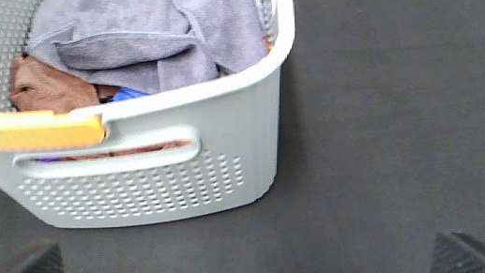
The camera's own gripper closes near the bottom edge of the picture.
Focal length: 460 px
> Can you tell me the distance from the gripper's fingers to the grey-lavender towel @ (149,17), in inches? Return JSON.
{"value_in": 16.5}
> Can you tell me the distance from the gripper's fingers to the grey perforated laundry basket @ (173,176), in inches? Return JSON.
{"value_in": 9.2}
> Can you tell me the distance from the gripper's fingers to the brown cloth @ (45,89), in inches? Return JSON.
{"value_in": 15.2}
